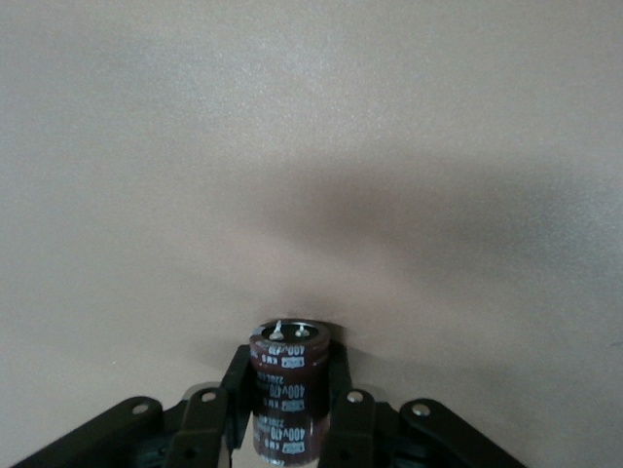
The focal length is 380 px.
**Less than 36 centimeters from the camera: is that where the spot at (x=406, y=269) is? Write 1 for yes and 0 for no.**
1

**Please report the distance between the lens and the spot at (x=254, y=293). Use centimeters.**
Depth: 15.7 centimeters.

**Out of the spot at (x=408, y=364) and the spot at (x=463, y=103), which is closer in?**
Pretty sure it's the spot at (x=463, y=103).

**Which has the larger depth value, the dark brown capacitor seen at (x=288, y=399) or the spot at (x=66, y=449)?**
The dark brown capacitor seen at (x=288, y=399).

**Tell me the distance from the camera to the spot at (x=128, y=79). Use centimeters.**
I'd estimate 14.8 centimeters.

